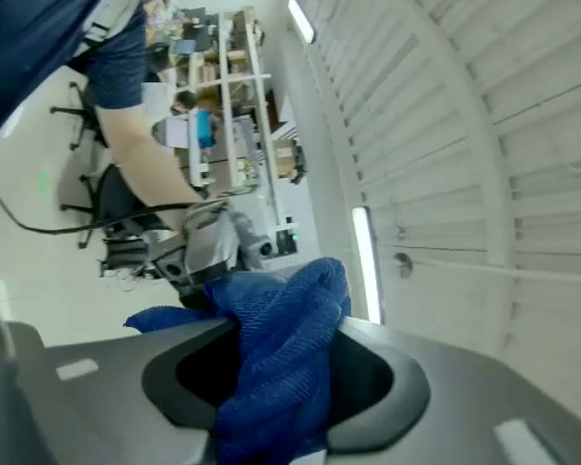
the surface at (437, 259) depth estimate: 118.9 centimetres
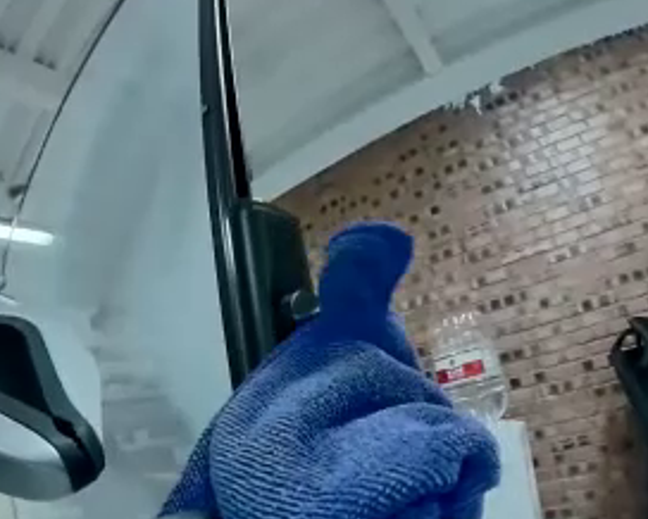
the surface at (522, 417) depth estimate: 120.8 centimetres
